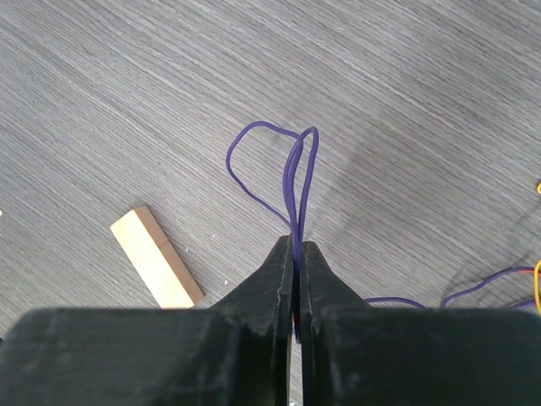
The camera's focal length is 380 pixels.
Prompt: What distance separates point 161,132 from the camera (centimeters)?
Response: ~25.5 cm.

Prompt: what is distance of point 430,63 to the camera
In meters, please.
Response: ~0.195 m.

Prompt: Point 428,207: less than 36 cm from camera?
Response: Yep.

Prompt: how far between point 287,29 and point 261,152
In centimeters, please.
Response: ~7.3 cm.

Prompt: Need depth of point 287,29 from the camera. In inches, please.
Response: ~8.6 in.

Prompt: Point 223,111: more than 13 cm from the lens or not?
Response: Yep.

